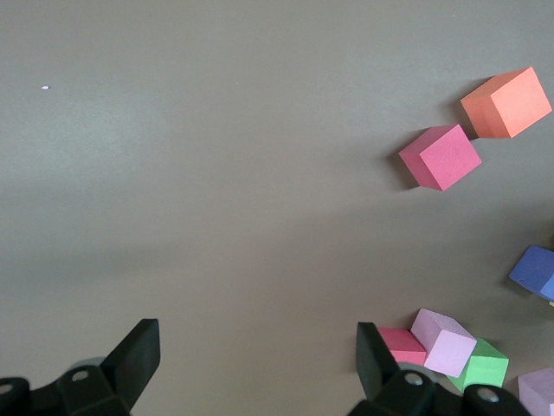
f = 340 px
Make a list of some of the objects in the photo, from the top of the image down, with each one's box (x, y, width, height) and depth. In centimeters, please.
- orange cube: [461, 67, 91, 71]; 40.4 cm
- pink cube: [399, 125, 82, 66]; 41.1 cm
- blue cube: [509, 245, 45, 57]; 48.5 cm
- pink cube: [411, 309, 66, 68]; 46.7 cm
- pink cube: [378, 328, 49, 38]; 48.0 cm
- green cube: [448, 338, 61, 54]; 47.9 cm

